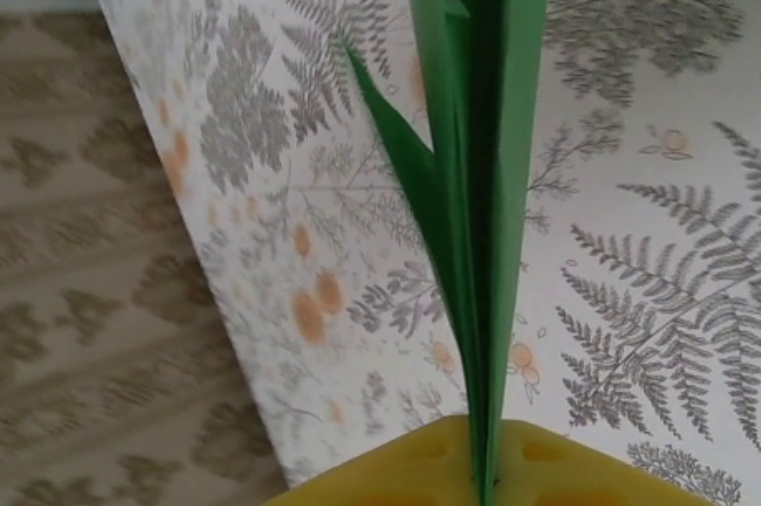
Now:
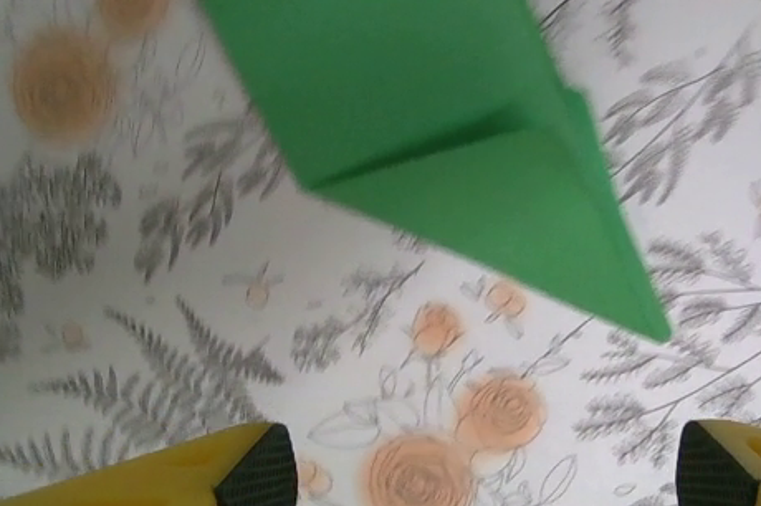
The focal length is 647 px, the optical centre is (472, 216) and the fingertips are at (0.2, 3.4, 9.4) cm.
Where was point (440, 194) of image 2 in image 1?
out of view
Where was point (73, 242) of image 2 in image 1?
[698, 35]
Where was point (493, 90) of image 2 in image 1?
out of view
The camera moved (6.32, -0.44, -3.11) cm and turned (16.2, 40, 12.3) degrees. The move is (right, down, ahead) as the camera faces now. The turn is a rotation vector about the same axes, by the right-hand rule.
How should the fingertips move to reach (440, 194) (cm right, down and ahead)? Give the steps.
Same point in image 1: out of view, so can't triangulate
Depth by eye ≈ 22.1 cm
Right of the camera = (x - centre x) · depth / focal length = (440 - 472) · 22.1 / 647 = -1.1 cm
Down from the camera = (y - centre y) · depth / focal length = (194 - 216) · 22.1 / 647 = -0.8 cm
From the fingertips = (right, down, depth) - fingertips = (-1.1, -0.8, 22.1) - (0.2, 3.4, 9.4) = (-1.3, -4.2, 12.7) cm
If I closed now, would that point be between the fingertips? no
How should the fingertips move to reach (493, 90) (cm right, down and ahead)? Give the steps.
Same point in image 1: out of view, so can't triangulate
Depth by eye ≈ 21.4 cm
Right of the camera = (x - centre x) · depth / focal length = (493 - 472) · 21.4 / 647 = 0.7 cm
Down from the camera = (y - centre y) · depth / focal length = (90 - 216) · 21.4 / 647 = -4.2 cm
From the fingertips = (right, down, depth) - fingertips = (0.7, -4.2, 21.4) - (0.2, 3.4, 9.4) = (0.5, -7.6, 12.0) cm
If I closed now, would that point be between the fingertips? no
